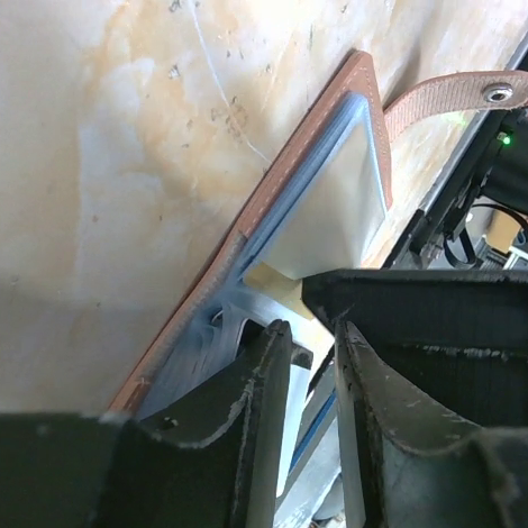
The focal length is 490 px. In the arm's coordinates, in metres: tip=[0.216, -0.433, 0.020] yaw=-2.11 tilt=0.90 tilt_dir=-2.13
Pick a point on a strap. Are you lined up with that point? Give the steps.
Strap: at (474, 90)
Spot straight below the gripper: (257, 300)
Gap right in the picture ≈ 0.094 m
Gap up in the picture ≈ 0.038 m
Picture right, in the arm's axes = (cos(yaw), sin(yaw)) = (cos(-2.11), sin(-2.11)) = (-0.513, -0.858)
Picture up, in the arm's axes = (-sin(yaw), cos(yaw)) = (0.858, -0.513)
Move = gap right · picture right + gap up · picture up = 0.094 · (-0.513, -0.858) + 0.038 · (0.858, -0.513) = (-0.016, -0.100) m
Target = tip + move = (0.216, -0.433) + (-0.016, -0.100) = (0.200, -0.533) m
Length of the move = √((-0.016)² + (-0.100)²) = 0.101 m
Lined up (within 0.02 m)? 0.101 ≥ 0.02, so no
